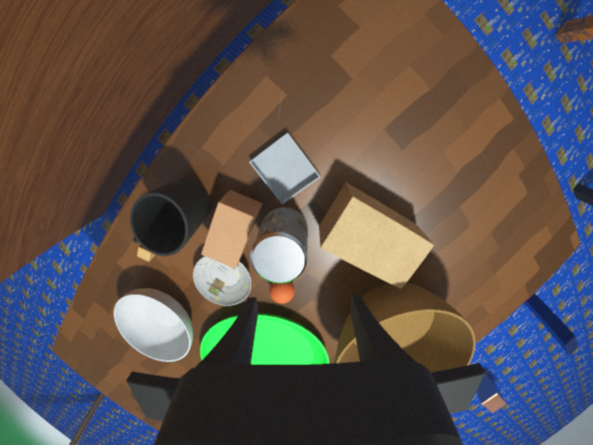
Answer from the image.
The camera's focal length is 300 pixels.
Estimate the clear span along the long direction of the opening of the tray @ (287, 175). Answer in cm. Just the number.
8
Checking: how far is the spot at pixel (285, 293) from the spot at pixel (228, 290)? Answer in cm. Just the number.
11
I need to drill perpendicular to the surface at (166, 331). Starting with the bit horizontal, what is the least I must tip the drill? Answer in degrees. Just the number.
58
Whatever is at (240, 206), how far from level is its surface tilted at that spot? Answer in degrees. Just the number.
89
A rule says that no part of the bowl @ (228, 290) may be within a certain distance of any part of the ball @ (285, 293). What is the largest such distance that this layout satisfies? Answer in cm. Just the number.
3
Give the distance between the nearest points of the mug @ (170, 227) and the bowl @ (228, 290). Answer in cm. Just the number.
5
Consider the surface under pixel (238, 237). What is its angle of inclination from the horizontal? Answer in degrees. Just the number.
0
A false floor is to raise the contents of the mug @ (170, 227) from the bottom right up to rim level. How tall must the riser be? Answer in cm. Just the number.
10
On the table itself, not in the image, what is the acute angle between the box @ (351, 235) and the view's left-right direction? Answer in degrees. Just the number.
29
